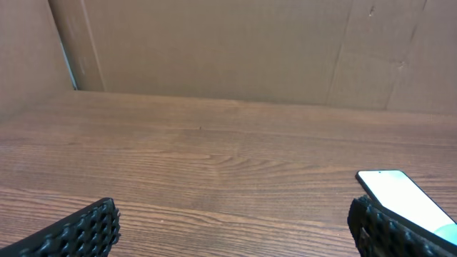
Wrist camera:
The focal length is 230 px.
Distance from the claw tips to the phone is estimated at 33.6 cm.
